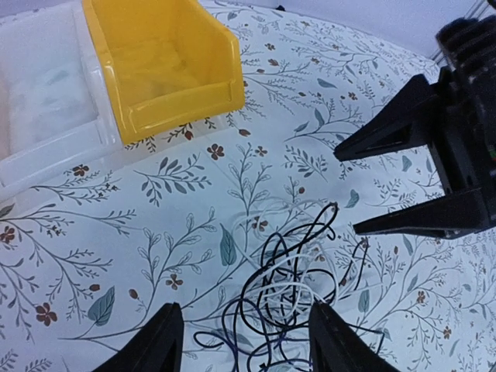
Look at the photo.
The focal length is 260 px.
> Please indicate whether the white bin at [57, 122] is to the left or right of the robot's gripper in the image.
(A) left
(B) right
A
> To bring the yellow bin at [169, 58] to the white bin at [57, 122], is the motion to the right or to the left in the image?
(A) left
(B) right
A
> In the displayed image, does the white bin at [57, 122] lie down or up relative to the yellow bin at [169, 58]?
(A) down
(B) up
A
